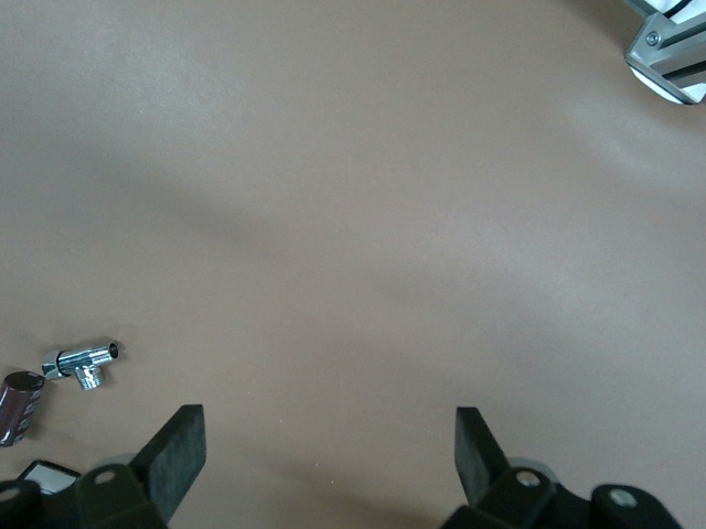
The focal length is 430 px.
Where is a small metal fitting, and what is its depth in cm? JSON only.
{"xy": [82, 363], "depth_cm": 37.6}
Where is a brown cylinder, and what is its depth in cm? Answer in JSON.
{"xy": [20, 390], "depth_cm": 37.2}
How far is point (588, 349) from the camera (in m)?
0.425
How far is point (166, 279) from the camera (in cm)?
38.5
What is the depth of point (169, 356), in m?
0.399
